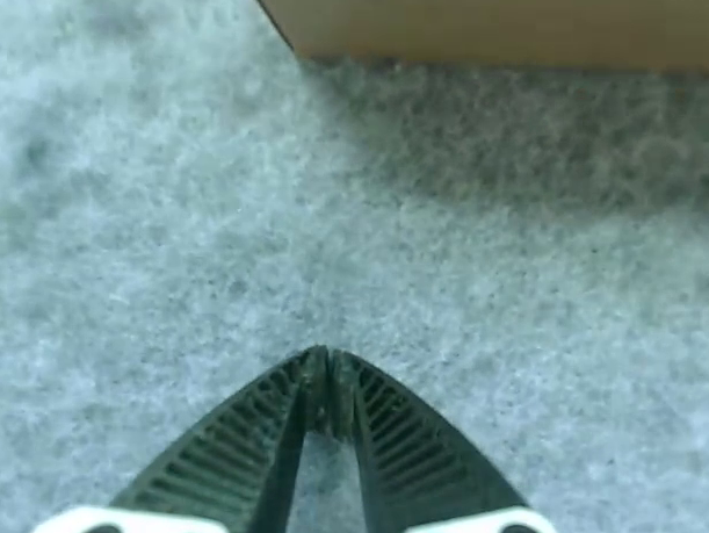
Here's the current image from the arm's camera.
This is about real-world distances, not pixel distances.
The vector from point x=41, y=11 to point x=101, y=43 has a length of 0.7 inches.
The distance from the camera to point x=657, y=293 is 4.4 inches.
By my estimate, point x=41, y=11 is 4.9 inches from the camera.
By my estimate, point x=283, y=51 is 4.7 inches from the camera.
